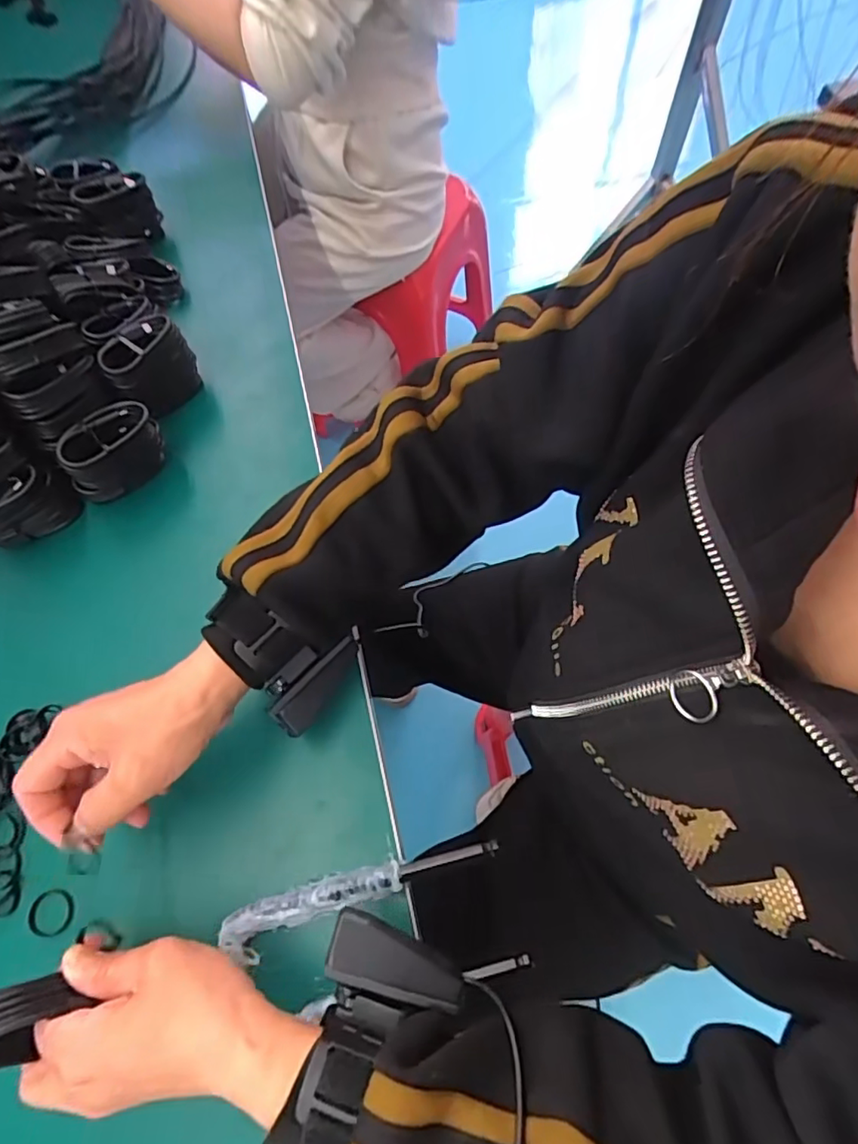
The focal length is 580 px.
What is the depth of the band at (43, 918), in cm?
36.4
